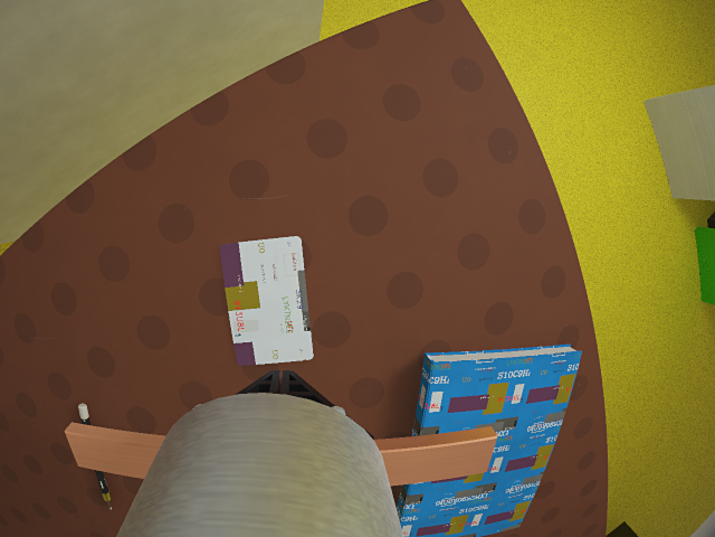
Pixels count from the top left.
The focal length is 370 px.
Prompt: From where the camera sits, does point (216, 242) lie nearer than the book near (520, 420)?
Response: Yes

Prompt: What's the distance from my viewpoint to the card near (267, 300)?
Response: Around 9.5 inches

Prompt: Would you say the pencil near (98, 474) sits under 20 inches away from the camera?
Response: Yes

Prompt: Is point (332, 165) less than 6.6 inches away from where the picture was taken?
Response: No

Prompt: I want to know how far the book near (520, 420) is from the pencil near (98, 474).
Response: Around 14.5 inches

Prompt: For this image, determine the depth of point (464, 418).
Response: Around 10.3 inches

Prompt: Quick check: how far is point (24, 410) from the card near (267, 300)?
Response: Around 10.5 inches

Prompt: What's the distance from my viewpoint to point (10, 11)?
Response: Around 6.2 inches

